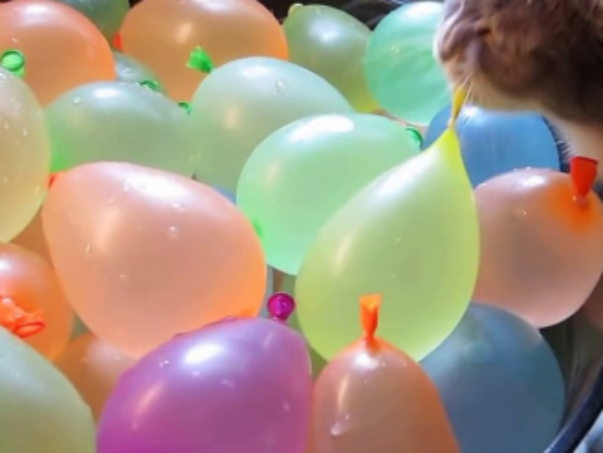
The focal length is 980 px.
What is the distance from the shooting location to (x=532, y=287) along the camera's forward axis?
559 mm

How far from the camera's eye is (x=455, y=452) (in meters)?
0.46

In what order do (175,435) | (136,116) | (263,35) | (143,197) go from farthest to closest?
(263,35) > (136,116) > (143,197) > (175,435)

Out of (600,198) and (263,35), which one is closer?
(600,198)

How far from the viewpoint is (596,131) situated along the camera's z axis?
64cm

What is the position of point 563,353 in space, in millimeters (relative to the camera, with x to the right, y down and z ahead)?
(168, 81, 612)

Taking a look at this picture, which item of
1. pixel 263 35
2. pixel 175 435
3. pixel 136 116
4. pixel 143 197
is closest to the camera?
pixel 175 435

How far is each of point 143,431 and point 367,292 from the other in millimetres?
144

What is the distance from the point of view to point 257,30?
0.77 metres

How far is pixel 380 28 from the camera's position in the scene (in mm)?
766

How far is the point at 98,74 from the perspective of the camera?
28.7 inches

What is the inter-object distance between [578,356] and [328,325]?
0.17 m

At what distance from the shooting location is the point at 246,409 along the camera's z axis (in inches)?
17.2

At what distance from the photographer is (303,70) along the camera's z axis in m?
0.71

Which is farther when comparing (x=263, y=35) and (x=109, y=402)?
(x=263, y=35)

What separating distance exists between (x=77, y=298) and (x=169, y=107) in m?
0.17

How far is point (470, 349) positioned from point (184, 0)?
0.38 metres

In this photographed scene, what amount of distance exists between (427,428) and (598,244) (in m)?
0.17

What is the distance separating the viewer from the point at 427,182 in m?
0.53

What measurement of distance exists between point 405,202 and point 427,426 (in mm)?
128

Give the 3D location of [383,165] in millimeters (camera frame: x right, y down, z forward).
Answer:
(52, -38, 617)

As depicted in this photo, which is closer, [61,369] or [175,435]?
[175,435]

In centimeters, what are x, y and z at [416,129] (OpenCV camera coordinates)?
(9, -7, 73)
